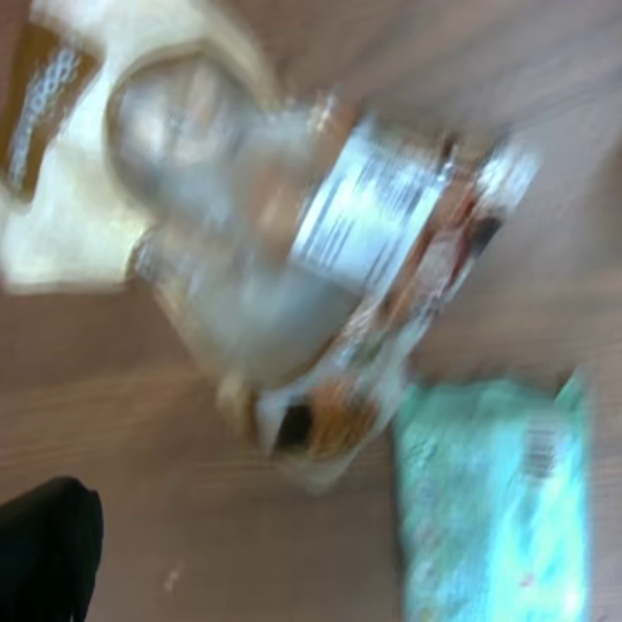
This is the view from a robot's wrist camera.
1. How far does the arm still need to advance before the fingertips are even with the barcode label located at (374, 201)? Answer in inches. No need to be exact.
It's 5 inches.
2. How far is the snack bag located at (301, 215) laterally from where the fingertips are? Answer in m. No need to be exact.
About 0.02 metres left.
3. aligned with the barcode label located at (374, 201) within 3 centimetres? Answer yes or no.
yes
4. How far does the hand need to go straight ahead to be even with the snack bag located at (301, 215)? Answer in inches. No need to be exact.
It's 5 inches.
